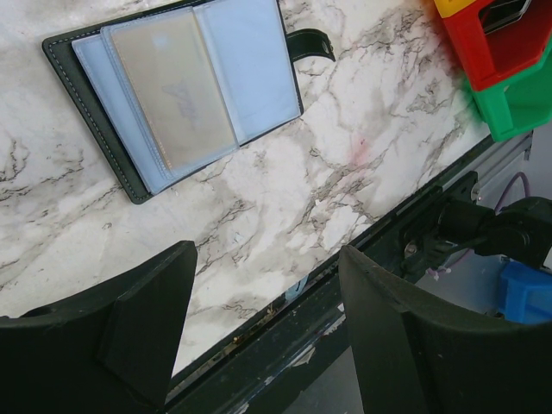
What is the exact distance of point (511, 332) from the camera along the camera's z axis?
40mm

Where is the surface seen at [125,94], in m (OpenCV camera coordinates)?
(-0.090, -0.069, 0.198)

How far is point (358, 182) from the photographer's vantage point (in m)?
0.371

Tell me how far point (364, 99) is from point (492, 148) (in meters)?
0.358

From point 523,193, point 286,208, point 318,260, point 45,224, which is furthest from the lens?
point 523,193

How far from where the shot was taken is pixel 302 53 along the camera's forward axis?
0.904 ft

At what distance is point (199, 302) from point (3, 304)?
0.132m

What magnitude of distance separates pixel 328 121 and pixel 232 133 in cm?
11.1

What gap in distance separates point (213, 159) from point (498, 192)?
60.3 cm

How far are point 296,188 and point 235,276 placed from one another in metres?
0.098

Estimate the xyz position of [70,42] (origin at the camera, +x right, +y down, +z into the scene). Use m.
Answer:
(-0.112, -0.091, 0.180)

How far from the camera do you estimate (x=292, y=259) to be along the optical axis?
13.44 inches

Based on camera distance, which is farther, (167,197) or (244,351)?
(244,351)

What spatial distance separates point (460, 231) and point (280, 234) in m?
0.284

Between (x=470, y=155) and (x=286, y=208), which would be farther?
(x=470, y=155)

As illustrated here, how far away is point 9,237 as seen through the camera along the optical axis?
0.192 meters

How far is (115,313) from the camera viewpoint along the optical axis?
78 mm

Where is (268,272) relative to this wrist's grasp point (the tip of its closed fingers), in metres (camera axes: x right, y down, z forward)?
(-0.003, 0.040, 0.177)

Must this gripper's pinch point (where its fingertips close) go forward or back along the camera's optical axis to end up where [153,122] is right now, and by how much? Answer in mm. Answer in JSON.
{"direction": "forward", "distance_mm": 63}

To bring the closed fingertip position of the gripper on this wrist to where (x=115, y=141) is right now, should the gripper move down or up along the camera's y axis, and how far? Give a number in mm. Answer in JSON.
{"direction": "up", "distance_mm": 61}

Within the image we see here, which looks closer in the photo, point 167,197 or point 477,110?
point 167,197

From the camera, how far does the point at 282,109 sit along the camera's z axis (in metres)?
0.271

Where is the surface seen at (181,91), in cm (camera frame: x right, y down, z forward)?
(-6.3, -7.7, 21.8)

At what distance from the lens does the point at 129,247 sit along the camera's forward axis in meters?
0.237

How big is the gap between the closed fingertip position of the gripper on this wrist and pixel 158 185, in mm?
112

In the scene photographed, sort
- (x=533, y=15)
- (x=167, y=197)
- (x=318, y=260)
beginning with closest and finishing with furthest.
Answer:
(x=167, y=197) < (x=318, y=260) < (x=533, y=15)

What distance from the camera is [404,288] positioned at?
0.094 m
